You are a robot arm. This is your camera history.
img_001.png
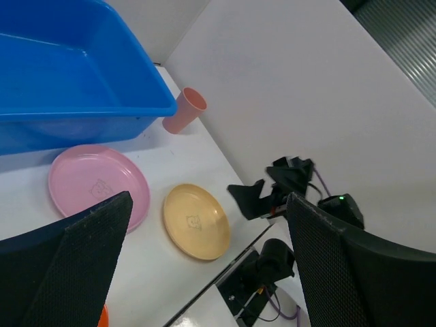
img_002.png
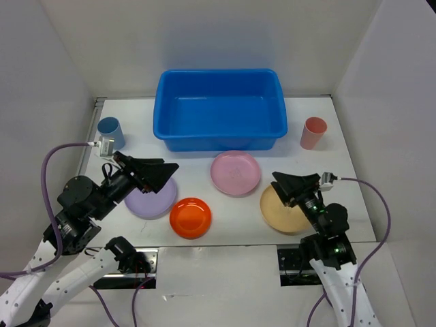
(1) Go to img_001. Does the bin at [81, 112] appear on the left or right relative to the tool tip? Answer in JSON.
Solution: {"value": "left"}
